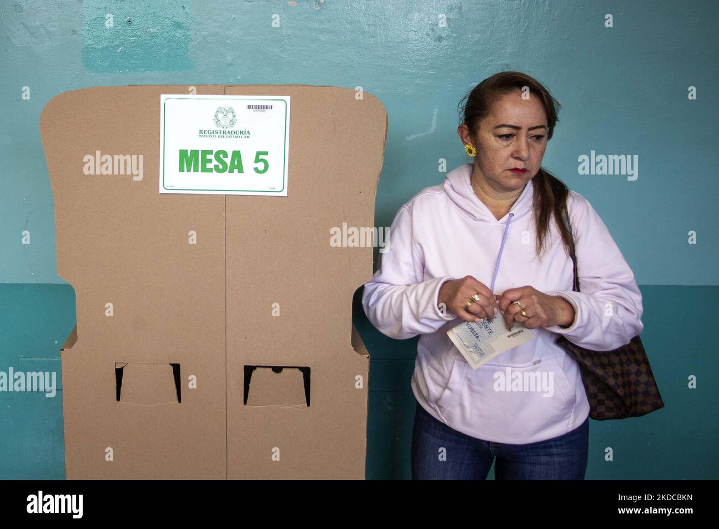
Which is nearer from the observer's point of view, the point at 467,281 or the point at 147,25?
the point at 467,281

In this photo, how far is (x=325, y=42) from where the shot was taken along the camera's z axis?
1959mm

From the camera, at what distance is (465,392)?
138 cm

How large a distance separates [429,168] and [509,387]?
3.06 feet

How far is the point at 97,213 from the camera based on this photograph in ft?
4.35

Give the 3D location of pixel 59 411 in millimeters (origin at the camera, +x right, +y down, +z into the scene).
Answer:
(-1094, 535, 2103)

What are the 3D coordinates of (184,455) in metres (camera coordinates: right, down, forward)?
(-0.42, 0.46, 1.39)

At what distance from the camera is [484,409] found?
136 centimetres

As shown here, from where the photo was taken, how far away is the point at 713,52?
6.63 feet

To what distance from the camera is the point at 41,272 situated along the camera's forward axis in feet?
6.69

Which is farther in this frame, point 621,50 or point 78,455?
point 621,50

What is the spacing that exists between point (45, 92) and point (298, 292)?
1.29 metres

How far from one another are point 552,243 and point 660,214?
0.97 metres

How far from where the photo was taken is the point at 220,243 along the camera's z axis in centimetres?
133

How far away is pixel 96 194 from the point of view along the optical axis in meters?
1.32

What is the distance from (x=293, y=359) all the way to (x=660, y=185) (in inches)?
60.0

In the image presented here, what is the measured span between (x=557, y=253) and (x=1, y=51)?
1902 millimetres

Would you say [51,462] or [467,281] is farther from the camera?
[51,462]

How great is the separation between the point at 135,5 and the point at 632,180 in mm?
1833

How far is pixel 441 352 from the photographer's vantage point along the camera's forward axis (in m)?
1.44

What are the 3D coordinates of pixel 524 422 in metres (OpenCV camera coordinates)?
(0.38, 0.37, 1.34)
